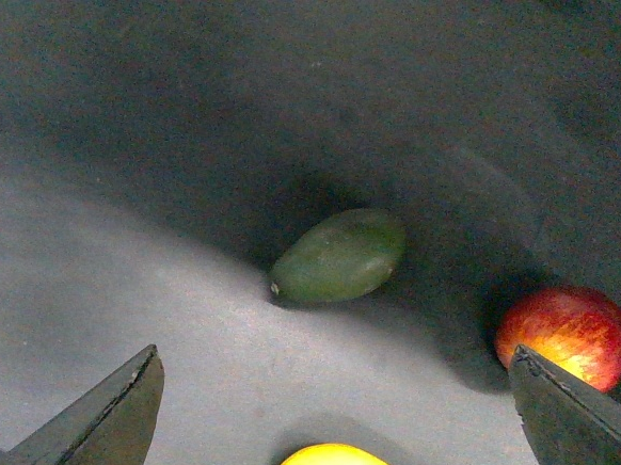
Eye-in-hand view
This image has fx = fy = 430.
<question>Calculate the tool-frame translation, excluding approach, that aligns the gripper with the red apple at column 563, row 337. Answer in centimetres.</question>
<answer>Right by 16.2 centimeters and down by 10.5 centimeters.</answer>
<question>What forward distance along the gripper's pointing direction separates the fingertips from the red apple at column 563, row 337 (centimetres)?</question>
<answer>13.0 centimeters.</answer>
